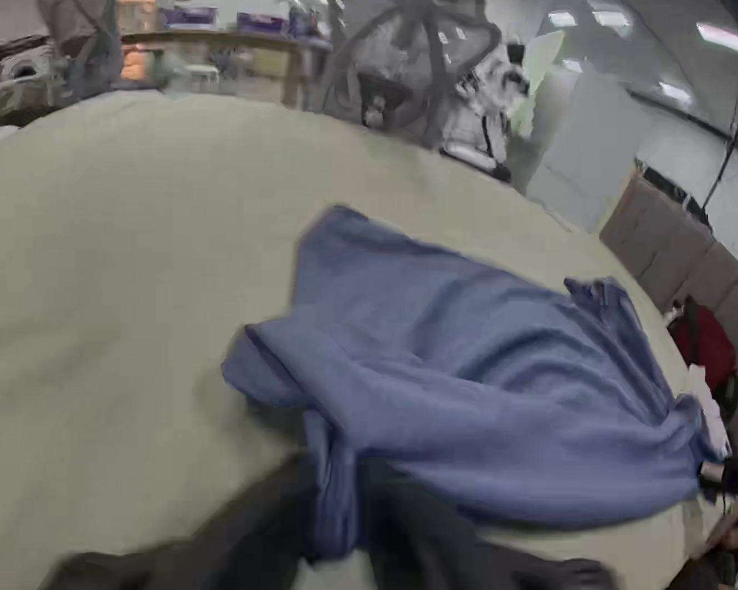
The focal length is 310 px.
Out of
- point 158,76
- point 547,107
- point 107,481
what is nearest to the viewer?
point 107,481

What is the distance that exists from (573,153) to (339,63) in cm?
286.0

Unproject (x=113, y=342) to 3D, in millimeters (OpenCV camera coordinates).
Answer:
(-153, 26, 147)

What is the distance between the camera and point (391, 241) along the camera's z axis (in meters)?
0.313

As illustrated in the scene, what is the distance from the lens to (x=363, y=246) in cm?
30.2

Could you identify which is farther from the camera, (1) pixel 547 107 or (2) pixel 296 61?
(1) pixel 547 107

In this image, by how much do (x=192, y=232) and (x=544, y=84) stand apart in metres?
4.127

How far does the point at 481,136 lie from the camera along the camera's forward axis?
9.788ft

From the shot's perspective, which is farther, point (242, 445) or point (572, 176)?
point (572, 176)

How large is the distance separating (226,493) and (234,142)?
527 mm

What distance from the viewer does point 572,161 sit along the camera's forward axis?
8.712 ft

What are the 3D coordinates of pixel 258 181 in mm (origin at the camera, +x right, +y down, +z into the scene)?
(-137, -147, 371)

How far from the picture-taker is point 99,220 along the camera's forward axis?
0.721ft

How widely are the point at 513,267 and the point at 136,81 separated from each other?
1.722 metres

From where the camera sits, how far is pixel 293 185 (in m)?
0.395

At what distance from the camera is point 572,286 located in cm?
47.0

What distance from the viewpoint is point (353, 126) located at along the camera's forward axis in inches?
34.98

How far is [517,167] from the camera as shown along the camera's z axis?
3.165 meters

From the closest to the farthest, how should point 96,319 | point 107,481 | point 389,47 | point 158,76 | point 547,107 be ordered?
point 107,481, point 96,319, point 389,47, point 158,76, point 547,107

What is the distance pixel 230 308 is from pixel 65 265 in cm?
14.9

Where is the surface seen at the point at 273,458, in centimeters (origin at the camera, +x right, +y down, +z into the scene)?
(-4.7, 8.3, 14.0)

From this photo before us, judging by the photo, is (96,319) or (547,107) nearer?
(96,319)

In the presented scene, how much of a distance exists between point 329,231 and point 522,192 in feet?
10.872
